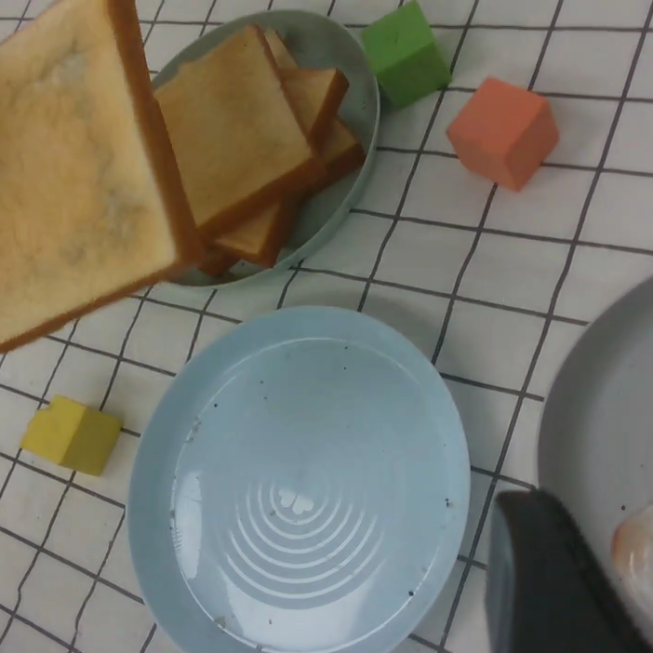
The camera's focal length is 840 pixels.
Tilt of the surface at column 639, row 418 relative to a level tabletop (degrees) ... 2
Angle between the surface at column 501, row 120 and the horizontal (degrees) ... 0
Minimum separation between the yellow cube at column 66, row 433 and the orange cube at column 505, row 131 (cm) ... 24
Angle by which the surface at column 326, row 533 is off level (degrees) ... 1
